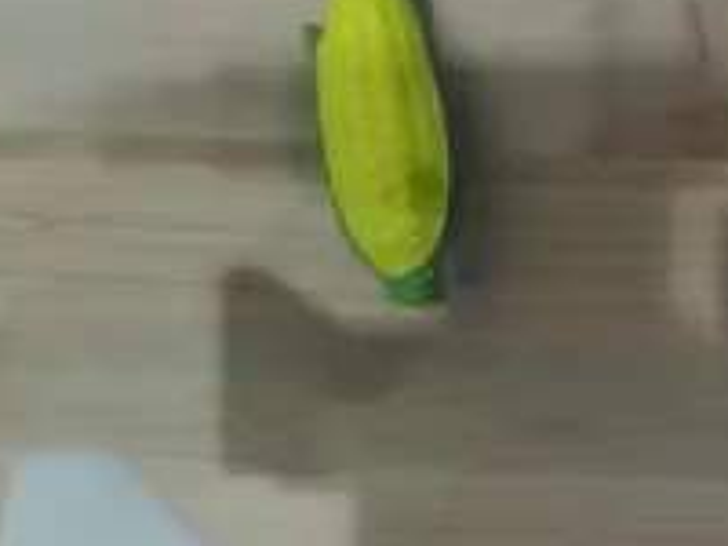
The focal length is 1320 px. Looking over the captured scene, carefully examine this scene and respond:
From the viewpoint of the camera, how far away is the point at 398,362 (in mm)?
380

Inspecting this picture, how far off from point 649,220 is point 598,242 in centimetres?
1.6

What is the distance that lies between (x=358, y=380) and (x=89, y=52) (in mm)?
124

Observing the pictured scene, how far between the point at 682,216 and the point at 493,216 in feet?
0.18

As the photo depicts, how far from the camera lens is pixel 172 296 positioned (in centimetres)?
38.2

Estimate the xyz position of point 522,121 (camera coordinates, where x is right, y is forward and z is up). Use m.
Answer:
(0.046, 0.388, 0.044)

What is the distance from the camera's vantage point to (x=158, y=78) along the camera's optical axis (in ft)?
1.28

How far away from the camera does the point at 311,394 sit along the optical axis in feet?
1.24

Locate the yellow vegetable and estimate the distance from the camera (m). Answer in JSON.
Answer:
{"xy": [384, 132], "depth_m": 0.336}

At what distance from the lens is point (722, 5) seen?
393 mm

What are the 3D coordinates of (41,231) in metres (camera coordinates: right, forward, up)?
(-0.093, 0.384, 0.012)

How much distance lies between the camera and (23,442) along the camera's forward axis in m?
0.38

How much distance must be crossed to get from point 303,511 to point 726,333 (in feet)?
0.43

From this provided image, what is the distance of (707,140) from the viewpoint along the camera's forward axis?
38.8 centimetres

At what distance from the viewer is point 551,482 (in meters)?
0.38
